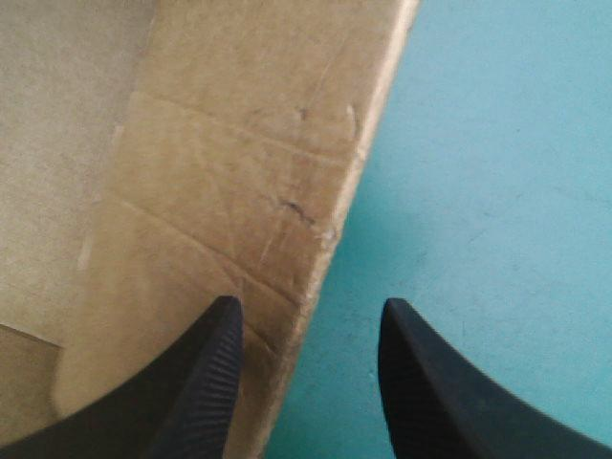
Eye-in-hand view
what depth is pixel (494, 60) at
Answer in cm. Maybe 20.1 centimetres.
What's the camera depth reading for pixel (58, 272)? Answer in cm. Close to 22.1 centimetres.
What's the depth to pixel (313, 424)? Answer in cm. 22.0 centimetres, roughly.
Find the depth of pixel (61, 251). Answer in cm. I'd estimate 22.0 centimetres.
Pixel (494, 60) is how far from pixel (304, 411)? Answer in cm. Estimated: 17.7 centimetres.
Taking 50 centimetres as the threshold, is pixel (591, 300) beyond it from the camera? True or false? False.
